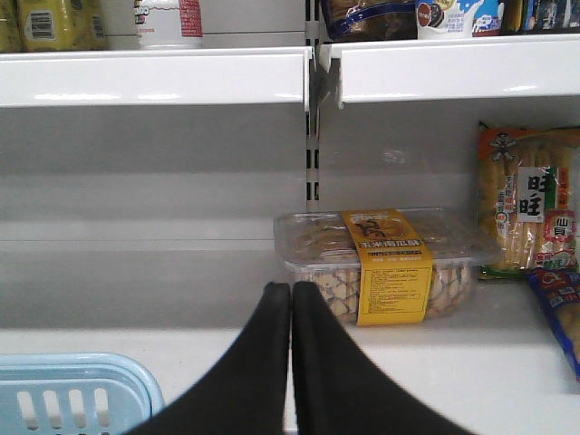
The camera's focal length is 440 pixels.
Relative to the camera, the basket sits at a depth of 30.8 cm.
To aim the arm at the coke, jog it 9.0 cm left and 7.8 cm up.
Distance from the fingertips to the yellow label: 34.6 cm.
To grasp the basket, the jaws have to slide left.
